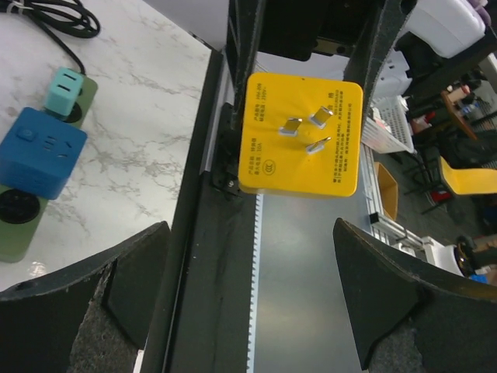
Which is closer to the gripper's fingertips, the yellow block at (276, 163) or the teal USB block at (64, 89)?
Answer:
The yellow block.
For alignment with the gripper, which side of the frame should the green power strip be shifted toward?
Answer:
Right.
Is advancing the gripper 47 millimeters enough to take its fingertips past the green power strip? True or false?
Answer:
False.
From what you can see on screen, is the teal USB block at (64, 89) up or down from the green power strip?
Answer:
Up.
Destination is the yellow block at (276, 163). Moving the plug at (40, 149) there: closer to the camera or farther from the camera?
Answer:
Closer.
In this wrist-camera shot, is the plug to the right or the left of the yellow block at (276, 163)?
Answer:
Left.
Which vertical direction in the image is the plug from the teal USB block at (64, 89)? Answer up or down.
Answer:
Down.
